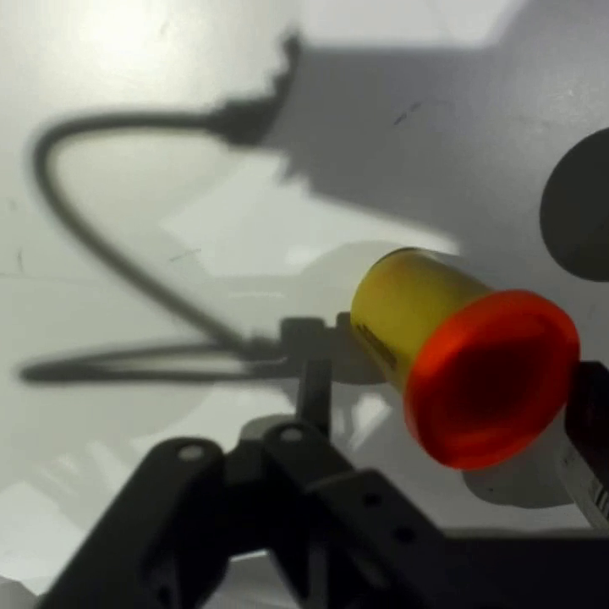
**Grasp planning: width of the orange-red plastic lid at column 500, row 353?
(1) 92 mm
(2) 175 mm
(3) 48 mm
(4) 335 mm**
3

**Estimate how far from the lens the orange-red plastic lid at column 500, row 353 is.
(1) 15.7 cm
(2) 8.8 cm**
1

